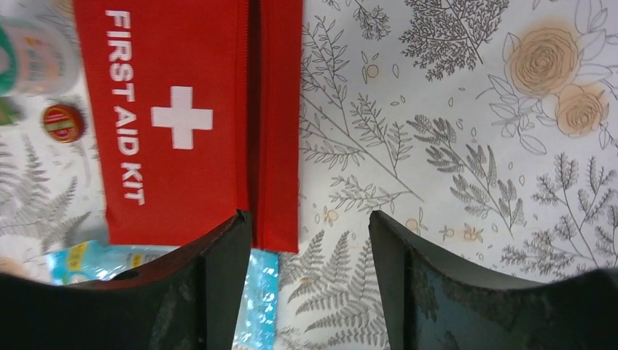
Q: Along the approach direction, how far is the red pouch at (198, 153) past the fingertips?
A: 2.0 in
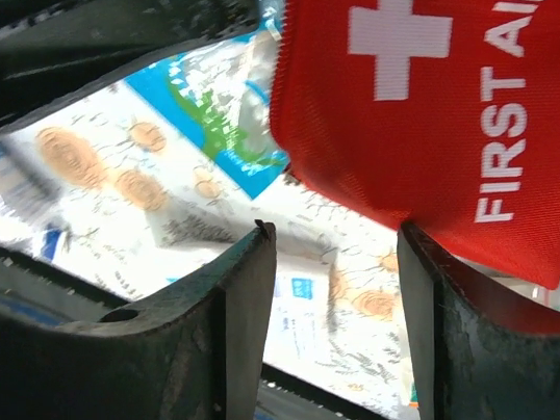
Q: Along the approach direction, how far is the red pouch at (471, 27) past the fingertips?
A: 1.3 in
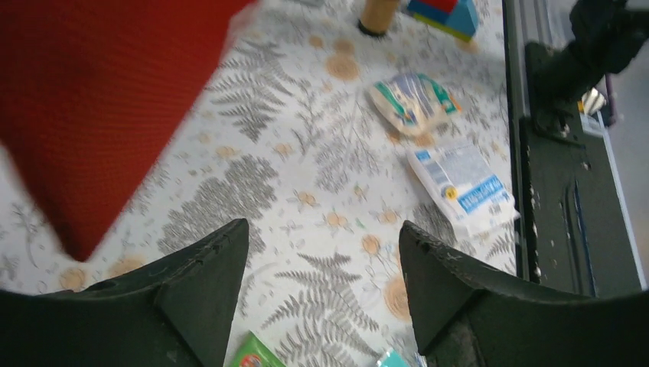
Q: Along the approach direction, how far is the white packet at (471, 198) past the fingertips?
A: 5.0 in
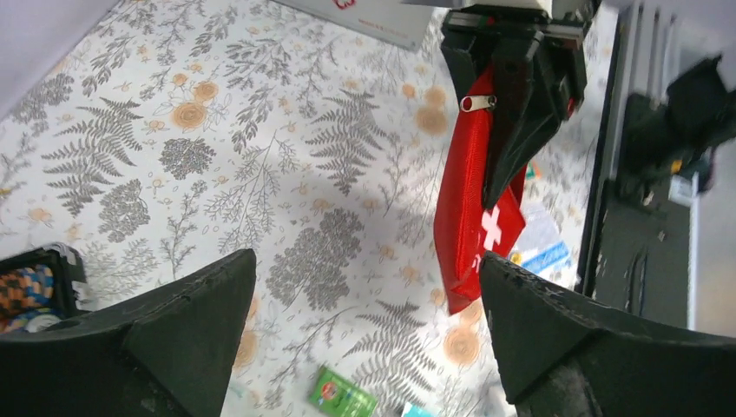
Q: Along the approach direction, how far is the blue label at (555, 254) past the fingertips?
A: 6.5 in
